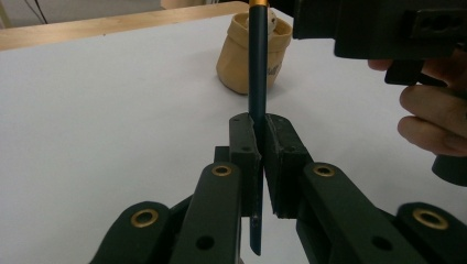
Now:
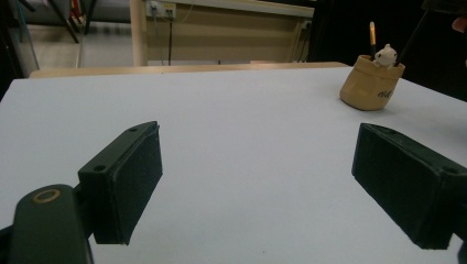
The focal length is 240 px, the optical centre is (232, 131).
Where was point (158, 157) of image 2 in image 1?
on the gripper
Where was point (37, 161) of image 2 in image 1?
out of view
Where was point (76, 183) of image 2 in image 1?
out of view
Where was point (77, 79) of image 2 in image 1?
out of view
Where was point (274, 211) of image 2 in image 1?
out of view
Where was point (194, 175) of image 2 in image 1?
out of view
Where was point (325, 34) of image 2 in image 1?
out of view
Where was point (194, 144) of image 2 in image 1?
out of view
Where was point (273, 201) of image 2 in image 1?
out of view
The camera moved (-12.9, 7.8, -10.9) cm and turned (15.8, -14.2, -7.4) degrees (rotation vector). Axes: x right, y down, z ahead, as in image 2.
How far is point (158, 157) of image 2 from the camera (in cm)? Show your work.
Match in image 1: it moves with the camera, so can't triangulate
Depth by eye ≈ 9.7 cm
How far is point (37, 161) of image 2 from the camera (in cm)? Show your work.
Match in image 1: out of view, so can't triangulate
Depth by eye ≈ 20.2 cm
